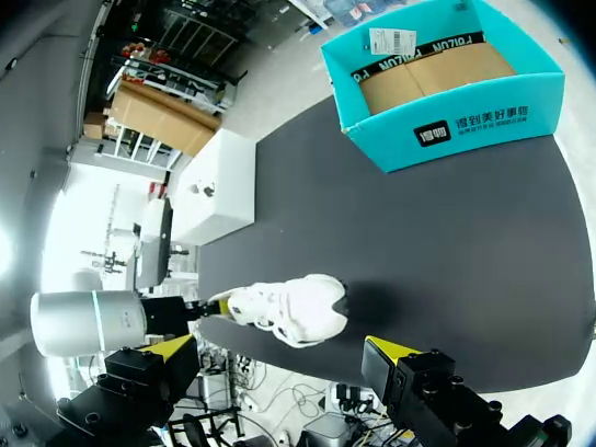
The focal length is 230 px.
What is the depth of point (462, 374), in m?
0.253
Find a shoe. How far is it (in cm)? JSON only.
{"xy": [304, 311], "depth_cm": 31.6}
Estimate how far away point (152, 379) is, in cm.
6.6
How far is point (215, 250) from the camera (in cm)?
85.2
